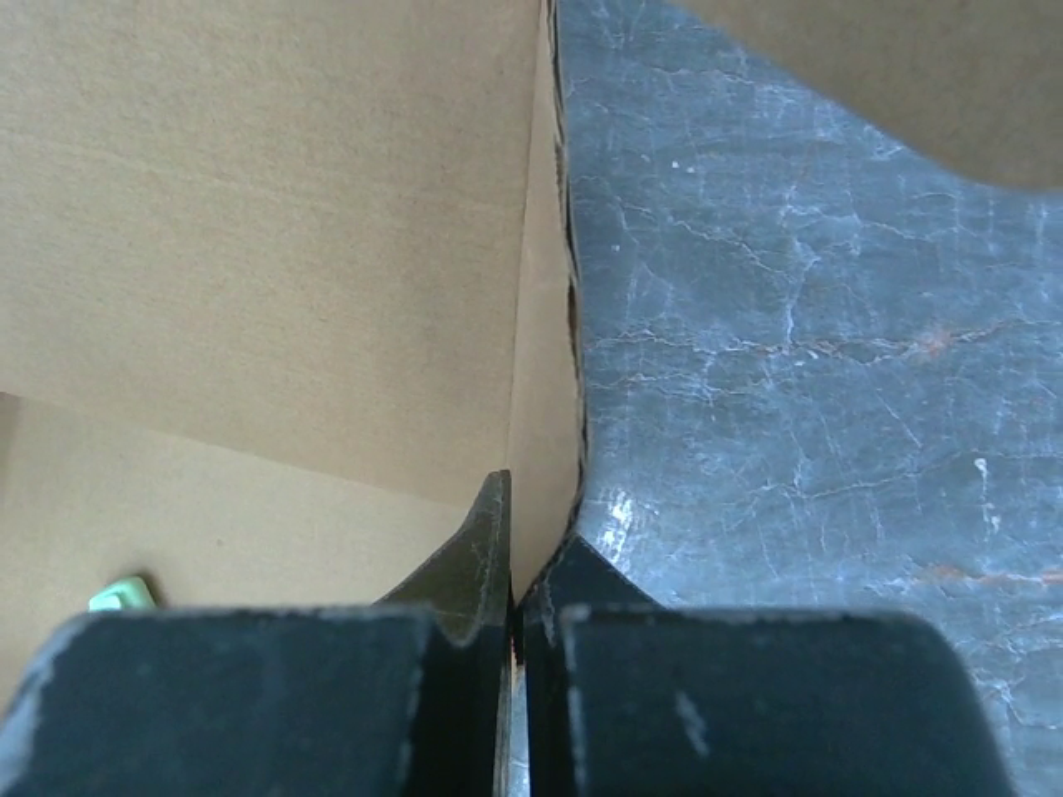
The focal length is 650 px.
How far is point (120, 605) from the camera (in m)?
0.28
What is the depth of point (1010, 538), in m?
0.28
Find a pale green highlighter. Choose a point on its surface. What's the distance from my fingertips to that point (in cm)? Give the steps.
Where the fingertips would meet: at (520, 491), depth ≈ 14.9 cm
Pale green highlighter: at (127, 593), depth ≈ 28.6 cm
Forward = object depth − fingertip depth = 28.6 − 14.9 = 13.7 cm
Right of the fingertips ≈ -17.7 cm
Down from the fingertips ≈ 6.5 cm
Distance = √(forward² + right² + down²) = √(13.7² + (-17.7)² + 6.5²) = 23.3 cm
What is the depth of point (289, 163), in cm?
30.0
